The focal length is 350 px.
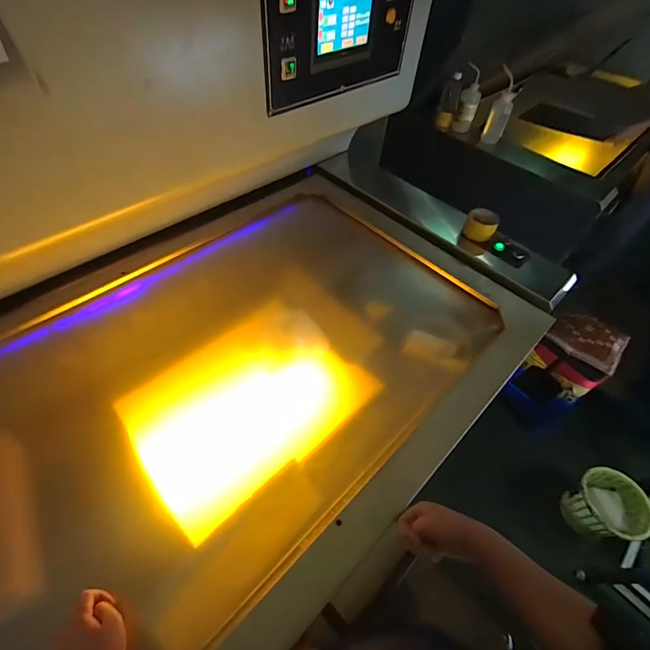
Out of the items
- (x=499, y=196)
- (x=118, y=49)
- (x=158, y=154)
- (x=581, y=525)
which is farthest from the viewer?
(x=581, y=525)

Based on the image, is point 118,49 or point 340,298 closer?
point 118,49

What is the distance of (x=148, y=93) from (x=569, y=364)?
176.4cm

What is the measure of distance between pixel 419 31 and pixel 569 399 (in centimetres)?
161.3

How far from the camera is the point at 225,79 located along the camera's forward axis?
2.129 ft

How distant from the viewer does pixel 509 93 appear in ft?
4.287

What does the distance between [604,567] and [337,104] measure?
6.454 ft

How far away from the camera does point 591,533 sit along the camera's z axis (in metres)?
1.465

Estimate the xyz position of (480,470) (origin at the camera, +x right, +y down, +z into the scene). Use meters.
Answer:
(0.722, 0.674, 1.623)

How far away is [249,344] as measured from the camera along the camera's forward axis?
1099 mm

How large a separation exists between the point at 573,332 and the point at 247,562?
1.571 meters

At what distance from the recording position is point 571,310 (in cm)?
157.6

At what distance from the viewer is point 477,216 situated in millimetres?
1020

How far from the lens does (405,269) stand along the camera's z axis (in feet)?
3.575

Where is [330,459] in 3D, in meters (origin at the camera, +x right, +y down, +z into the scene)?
(0.015, 0.334, 0.867)

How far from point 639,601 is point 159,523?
1754 mm

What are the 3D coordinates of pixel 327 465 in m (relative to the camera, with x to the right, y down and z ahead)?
(0.007, 0.346, 0.860)

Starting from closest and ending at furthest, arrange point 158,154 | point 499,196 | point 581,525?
point 158,154 → point 499,196 → point 581,525

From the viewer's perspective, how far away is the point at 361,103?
1.014m

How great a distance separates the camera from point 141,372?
1089mm

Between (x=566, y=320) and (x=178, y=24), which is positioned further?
(x=566, y=320)

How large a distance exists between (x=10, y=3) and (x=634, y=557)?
2.296m

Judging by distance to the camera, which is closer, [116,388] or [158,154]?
[158,154]
